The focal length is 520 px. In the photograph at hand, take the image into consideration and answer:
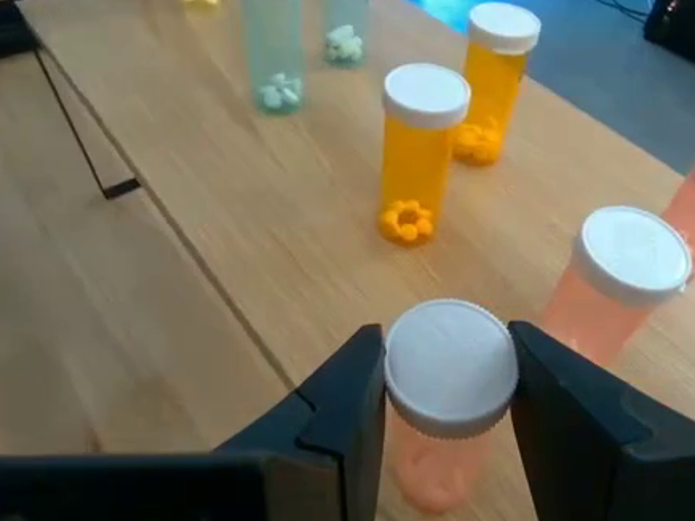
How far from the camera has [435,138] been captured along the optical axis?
16.9cm

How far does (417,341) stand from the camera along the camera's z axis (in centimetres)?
9.9

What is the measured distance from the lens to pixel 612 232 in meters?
0.135

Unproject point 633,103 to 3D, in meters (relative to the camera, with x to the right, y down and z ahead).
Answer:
(1.164, -0.642, 1.987)

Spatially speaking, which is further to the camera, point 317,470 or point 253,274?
point 253,274

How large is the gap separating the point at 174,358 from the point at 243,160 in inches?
6.19

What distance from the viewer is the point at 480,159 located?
222 mm

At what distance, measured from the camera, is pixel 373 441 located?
83mm

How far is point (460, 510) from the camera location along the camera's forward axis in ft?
0.445

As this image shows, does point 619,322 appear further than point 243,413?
No

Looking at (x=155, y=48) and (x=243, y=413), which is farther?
(x=243, y=413)

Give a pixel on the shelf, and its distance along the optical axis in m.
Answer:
(246, 272), 0.186 m

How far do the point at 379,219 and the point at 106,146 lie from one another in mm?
336

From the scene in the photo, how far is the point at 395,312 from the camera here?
177 millimetres

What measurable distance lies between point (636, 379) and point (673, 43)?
2763 millimetres

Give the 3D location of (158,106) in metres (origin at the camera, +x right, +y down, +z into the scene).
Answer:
(-0.086, -0.071, 0.246)

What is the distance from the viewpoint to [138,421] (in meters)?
0.303

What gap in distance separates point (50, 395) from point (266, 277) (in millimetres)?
203

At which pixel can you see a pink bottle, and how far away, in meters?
(448, 400), 0.091 meters
